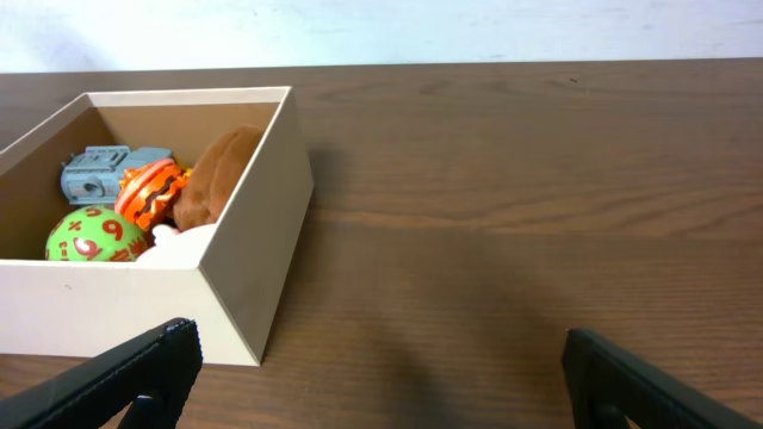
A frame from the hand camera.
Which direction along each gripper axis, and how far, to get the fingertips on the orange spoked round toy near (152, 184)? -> 160 mm left, 23 mm down and 181 mm forward
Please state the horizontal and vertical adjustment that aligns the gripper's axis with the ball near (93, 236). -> 198 mm left and 54 mm down
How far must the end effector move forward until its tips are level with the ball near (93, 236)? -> around 162 mm
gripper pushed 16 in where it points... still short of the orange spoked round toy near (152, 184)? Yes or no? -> no
